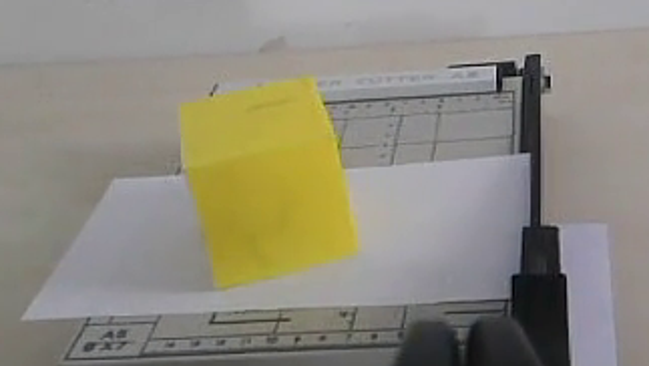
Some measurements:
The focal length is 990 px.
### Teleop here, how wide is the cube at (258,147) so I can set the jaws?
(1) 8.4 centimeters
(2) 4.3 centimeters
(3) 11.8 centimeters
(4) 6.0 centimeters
(4) 6.0 centimeters

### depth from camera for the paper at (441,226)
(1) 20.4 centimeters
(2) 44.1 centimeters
(2) 44.1 centimeters

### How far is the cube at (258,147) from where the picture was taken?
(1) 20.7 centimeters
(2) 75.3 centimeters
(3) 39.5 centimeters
(3) 39.5 centimeters

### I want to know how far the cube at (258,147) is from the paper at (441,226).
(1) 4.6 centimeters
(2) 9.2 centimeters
(2) 9.2 centimeters

